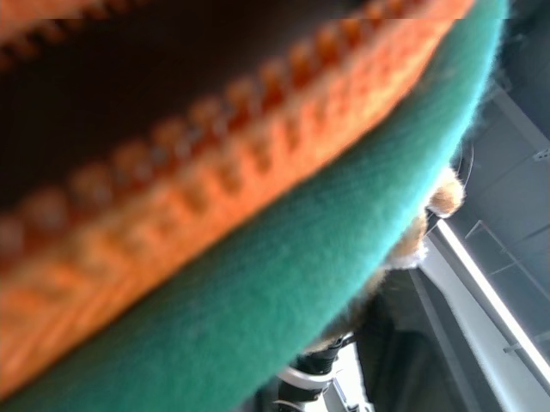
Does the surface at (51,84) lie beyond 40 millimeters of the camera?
yes
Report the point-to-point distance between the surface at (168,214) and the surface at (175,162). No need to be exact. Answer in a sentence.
My estimate is 10 millimeters.
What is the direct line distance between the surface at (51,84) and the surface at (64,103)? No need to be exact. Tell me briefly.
roughly 6 millimeters
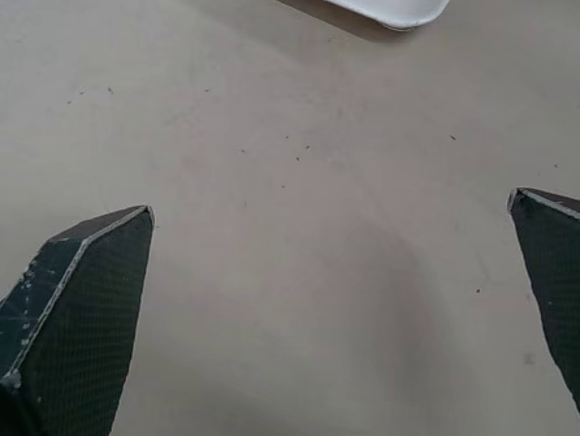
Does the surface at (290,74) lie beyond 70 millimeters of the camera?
yes
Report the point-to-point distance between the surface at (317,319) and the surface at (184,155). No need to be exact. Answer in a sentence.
My estimate is 58 millimeters.
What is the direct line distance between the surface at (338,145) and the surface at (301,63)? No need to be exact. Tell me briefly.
roughly 36 millimeters
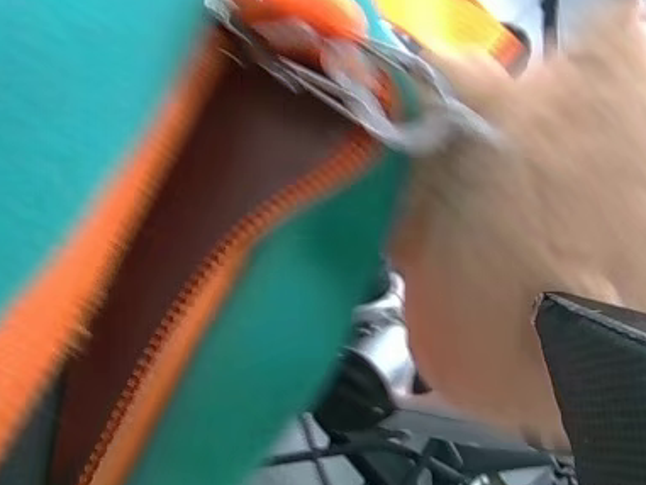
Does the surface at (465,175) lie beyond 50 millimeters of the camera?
yes
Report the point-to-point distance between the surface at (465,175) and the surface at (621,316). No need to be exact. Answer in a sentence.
My estimate is 32 millimeters.
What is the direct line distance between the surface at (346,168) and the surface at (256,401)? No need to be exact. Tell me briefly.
roughly 36 millimeters
